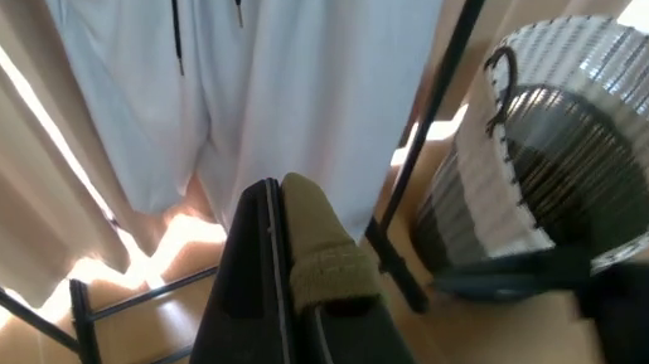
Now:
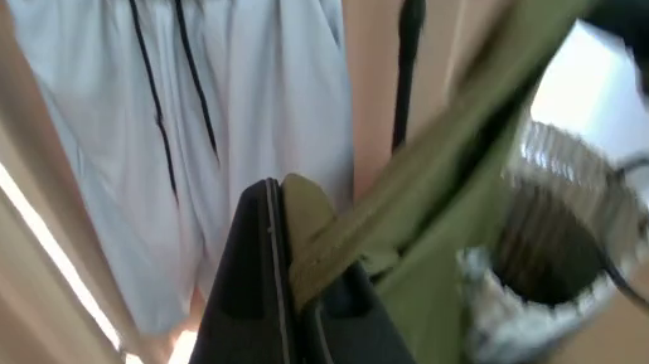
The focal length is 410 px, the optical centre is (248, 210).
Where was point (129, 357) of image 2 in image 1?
[120, 231]
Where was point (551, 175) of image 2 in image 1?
[618, 101]
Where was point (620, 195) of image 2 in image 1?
out of view
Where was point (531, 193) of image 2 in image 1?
[587, 118]
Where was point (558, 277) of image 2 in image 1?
[587, 217]
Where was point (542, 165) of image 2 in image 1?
[610, 88]
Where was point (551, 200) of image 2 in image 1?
[608, 132]
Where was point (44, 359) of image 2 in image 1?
[33, 224]
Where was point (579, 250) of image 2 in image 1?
[619, 190]
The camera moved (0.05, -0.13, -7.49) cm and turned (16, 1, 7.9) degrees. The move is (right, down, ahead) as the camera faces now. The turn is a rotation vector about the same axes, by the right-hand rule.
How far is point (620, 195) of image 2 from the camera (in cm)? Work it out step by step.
Match in image 1: out of view, so can't triangulate
Depth: about 76.3 cm
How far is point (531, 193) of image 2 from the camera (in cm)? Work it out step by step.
Match in image 1: (587, 118)
Lens distortion: small
Corrected for the turn = (587, 118) rotated by (-16, -1, -7.9) degrees = (556, 191)
Disparity in x = 556 - 531 = 25 px
Pixels from centre = 556 - 248 = 308 px
Depth = (focal length * move right - pixels from centre * move ahead) / disparity = (410 * 0.05 - 308 * (-7.49)) / 25 = (20.5 - (-2306.92)) / 25 = 2327.42 / 25 = 93.1 cm
